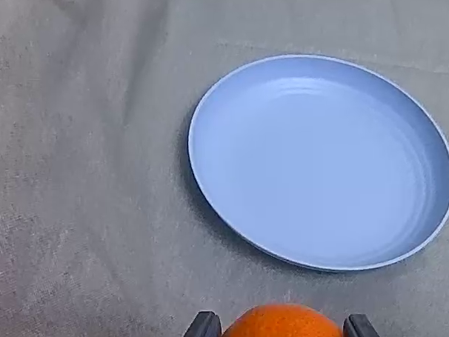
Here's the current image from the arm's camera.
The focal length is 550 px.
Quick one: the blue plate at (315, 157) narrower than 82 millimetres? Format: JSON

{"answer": false}

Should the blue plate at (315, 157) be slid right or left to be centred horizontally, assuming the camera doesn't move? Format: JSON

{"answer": "left"}

